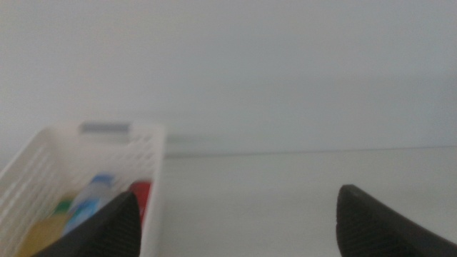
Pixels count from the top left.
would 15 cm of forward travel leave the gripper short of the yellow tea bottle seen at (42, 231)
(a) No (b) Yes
(b)
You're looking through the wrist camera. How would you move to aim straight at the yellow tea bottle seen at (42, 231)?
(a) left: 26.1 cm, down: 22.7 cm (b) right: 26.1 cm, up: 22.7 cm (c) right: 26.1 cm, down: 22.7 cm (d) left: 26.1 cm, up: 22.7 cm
(a)
